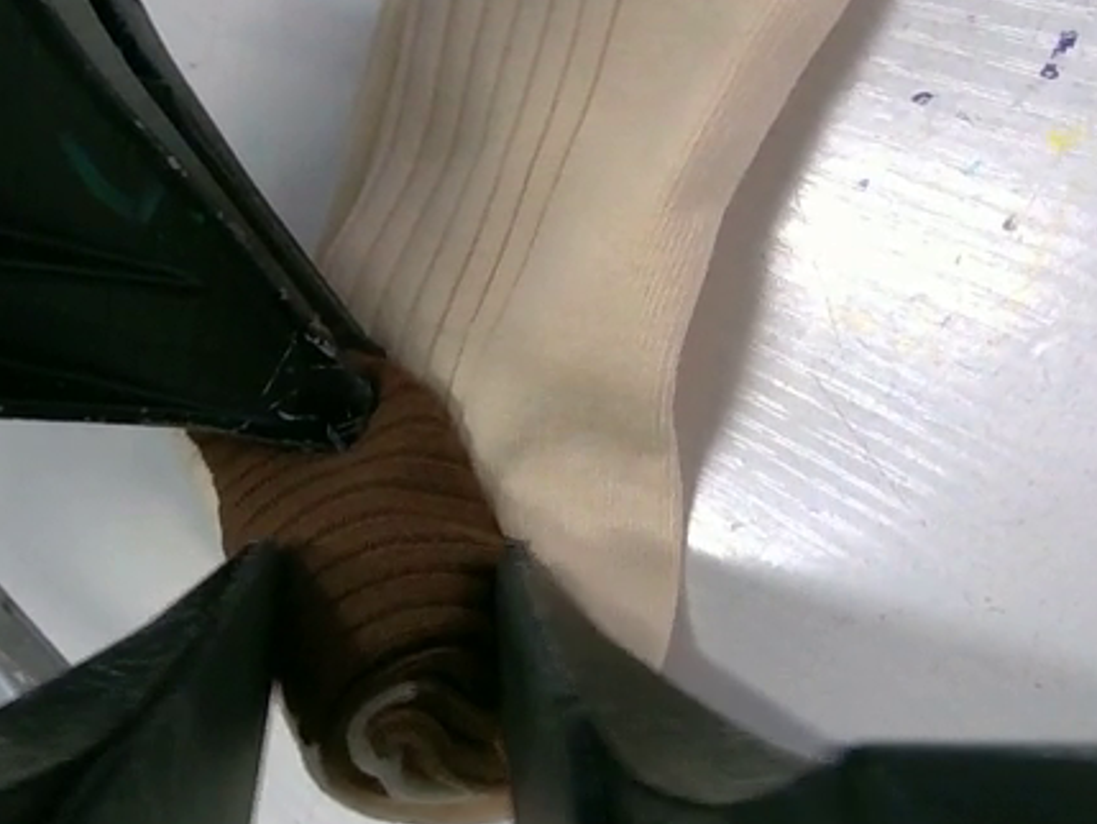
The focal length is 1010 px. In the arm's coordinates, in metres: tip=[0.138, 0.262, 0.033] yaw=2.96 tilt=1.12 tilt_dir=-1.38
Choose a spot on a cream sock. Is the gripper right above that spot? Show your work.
Cream sock: pixel (609, 6)
Where the gripper would land: (386, 572)
Offset right in the image: about 0.026 m
Offset up in the image: about 0.093 m
Image right, in the arm's axes = (cos(yaw), sin(yaw)) = (cos(2.96), sin(2.96)) = (-0.984, 0.181)
Image up, in the arm's axes = (-sin(yaw), cos(yaw)) = (-0.181, -0.984)
Move = offset right * image right + offset up * image up = 0.026 * (-0.984, 0.181) + 0.093 * (-0.181, -0.984) = (-0.042, -0.087) m
Goal = tip + move = (0.138, 0.262) + (-0.042, -0.087) = (0.096, 0.175) m
Length of the move = sqrt((-0.042)^2 + (-0.087)^2) = 0.097 m
Lined up (within 0.02 m)? 0.097 >= 0.02, so no
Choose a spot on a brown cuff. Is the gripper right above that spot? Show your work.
Brown cuff: pixel (387, 671)
Where the gripper would land: (386, 572)
Offset right in the image: about 0.005 m
Offset up in the image: about -0.013 m
Image right, in the arm's axes = (cos(yaw), sin(yaw)) = (cos(2.96), sin(2.96)) = (-0.984, 0.181)
Image up, in the arm's axes = (-sin(yaw), cos(yaw)) = (-0.181, -0.984)
Move = offset right * image right + offset up * image up = 0.005 * (-0.984, 0.181) + (-0.013) * (-0.181, -0.984) = (-0.003, 0.014) m
Goal = tip + move = (0.138, 0.262) + (-0.003, 0.014) = (0.135, 0.276) m
Length of the move = sqrt((-0.003)^2 + 0.014^2) = 0.014 m
Lined up (within 0.02 m)? 0.014 < 0.02, so yes
